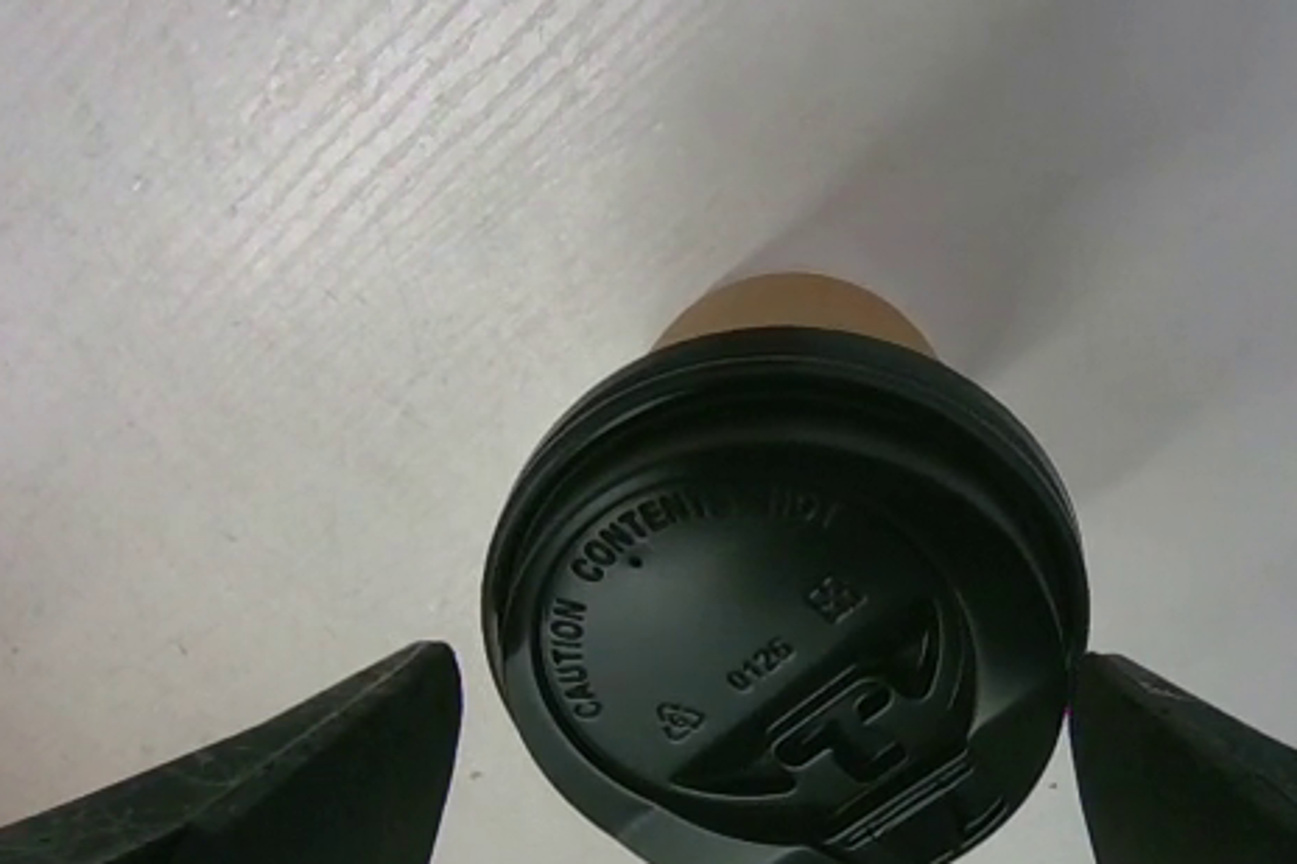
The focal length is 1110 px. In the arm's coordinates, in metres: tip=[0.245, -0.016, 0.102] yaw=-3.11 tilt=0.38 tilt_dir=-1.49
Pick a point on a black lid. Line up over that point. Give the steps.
Black lid: pixel (784, 580)
Spot straight below the gripper: (761, 664)
Offset right in the image ~ 0.003 m
Offset up in the image ~ 0.014 m
Image right, in the arm's axes = (cos(yaw), sin(yaw)) = (cos(-3.11), sin(-3.11)) = (-1.000, -0.032)
Image up, in the arm's axes = (-sin(yaw), cos(yaw)) = (0.032, -1.000)
Move = offset right * image right + offset up * image up = 0.003 * (-1.000, -0.032) + 0.014 * (0.032, -1.000) = (-0.003, -0.014) m
New position = tip + move = (0.245, -0.016) + (-0.003, -0.014) = (0.242, -0.030) m
Length of the move = sqrt((-0.003)**2 + (-0.014)**2) = 0.014 m
Lined up before moving (within 0.02 m)? 0.014 < 0.02, so yes
